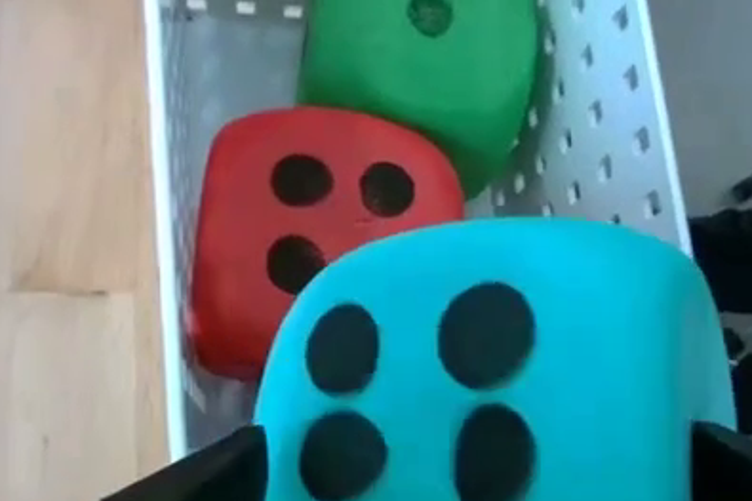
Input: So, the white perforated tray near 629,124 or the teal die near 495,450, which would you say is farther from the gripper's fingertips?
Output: The white perforated tray.
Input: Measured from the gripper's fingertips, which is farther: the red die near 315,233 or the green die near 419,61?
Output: The green die.
